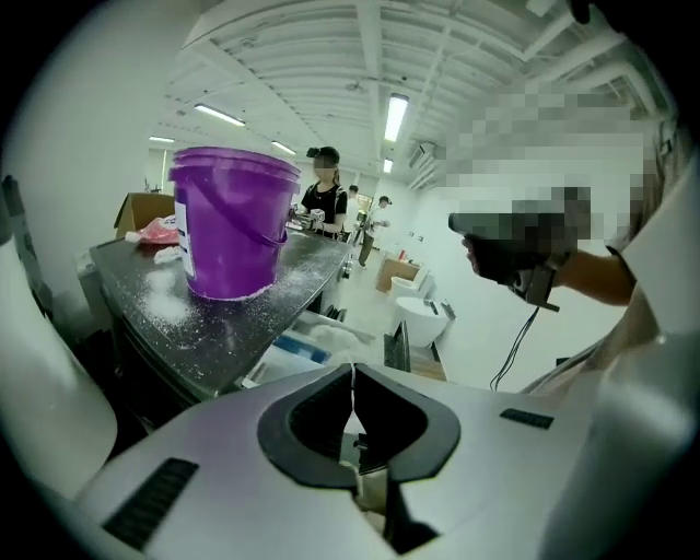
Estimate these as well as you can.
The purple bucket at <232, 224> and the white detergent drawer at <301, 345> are 6.9 in apart.
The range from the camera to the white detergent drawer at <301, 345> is 8.8 in.
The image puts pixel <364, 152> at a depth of 136.0 in.
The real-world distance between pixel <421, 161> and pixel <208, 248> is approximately 151.7 in.
